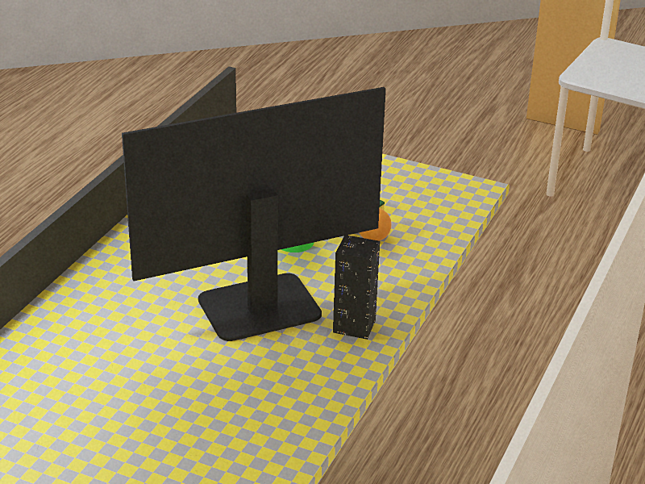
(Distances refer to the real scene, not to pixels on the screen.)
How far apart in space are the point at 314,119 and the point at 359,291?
341 millimetres

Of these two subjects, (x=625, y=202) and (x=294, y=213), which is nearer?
(x=294, y=213)

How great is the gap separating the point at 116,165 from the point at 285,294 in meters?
0.493

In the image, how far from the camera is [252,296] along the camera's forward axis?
2581 millimetres

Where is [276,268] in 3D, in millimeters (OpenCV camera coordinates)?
(-91, 52, 2566)

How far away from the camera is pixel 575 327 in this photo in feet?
7.216

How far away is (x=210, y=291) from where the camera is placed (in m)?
2.670

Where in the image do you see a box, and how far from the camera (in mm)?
[355, 286], 2503 mm

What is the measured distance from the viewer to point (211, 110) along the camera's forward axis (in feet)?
10.450

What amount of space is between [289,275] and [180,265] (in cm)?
30.1

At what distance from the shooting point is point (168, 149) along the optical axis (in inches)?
92.77

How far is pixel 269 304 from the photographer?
2.609 metres

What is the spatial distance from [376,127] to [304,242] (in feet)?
0.899

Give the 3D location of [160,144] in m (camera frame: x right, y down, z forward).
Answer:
(-0.293, -0.175, 2.344)

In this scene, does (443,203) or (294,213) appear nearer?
(294,213)

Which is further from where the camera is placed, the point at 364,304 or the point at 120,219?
the point at 120,219

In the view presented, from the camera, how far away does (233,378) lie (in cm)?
245.6

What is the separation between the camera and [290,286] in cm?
269.0
